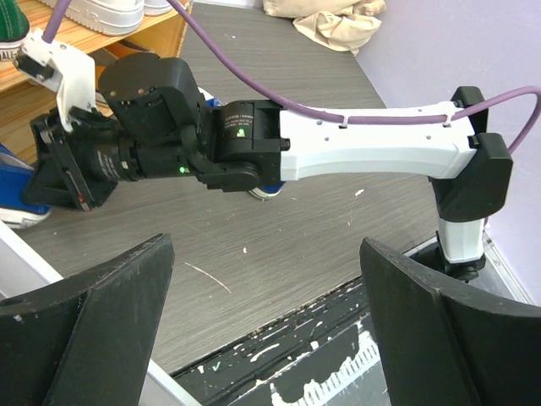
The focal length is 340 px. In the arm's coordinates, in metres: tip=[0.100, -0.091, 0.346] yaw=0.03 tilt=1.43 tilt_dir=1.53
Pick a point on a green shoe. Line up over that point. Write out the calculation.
Green shoe: pixel (13, 21)
Going straight down, the gripper lands at: (148, 342)
Offset right in the image ≈ -0.200 m
Offset up in the image ≈ 0.249 m
Image right, in the arm's axes = (cos(yaw), sin(yaw)) = (cos(0.03), sin(0.03)) = (1.000, 0.030)
Image up, in the arm's axes = (-sin(yaw), cos(yaw)) = (-0.030, 1.000)
Move = offset right × image right + offset up × image up = -0.200 × (1.000, 0.030) + 0.249 × (-0.030, 1.000) = (-0.207, 0.243) m
Target = tip + move = (0.100, -0.091) + (-0.207, 0.243) = (-0.107, 0.152) m
Length of the move = √((-0.207)² + 0.243²) = 0.319 m
Lined up before moving (within 0.02 m)? 0.319 ≥ 0.02, so no
